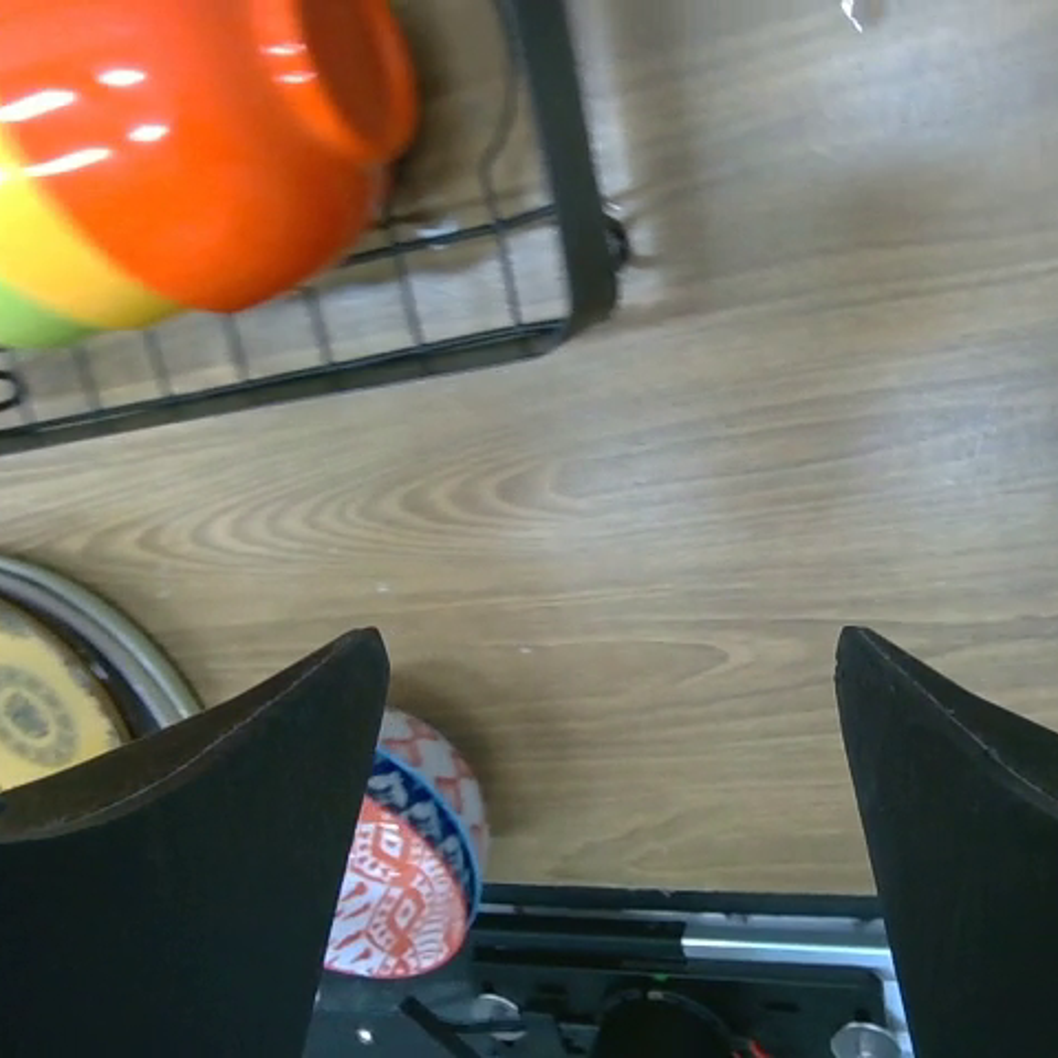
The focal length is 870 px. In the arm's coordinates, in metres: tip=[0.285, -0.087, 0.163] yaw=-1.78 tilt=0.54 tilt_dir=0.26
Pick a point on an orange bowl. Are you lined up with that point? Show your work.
Orange bowl: pixel (212, 142)
Going straight down, the gripper lands at: (746, 414)
Offset right in the image ~ -0.107 m
Offset up in the image ~ 0.084 m
Image right, in the arm's axes = (cos(yaw), sin(yaw)) = (cos(-1.78), sin(-1.78)) = (-0.208, -0.978)
Image up, in the arm's axes = (-sin(yaw), cos(yaw)) = (0.978, -0.208)
Move = offset right * image right + offset up * image up = -0.107 * (-0.208, -0.978) + 0.084 * (0.978, -0.208) = (0.104, 0.087) m
New position = tip + move = (0.285, -0.087) + (0.104, 0.087) = (0.389, 0.000) m
Length of the move = sqrt(0.104**2 + 0.087**2) = 0.136 m
Lined up (within 0.02 m)? 0.136 >= 0.02, so no
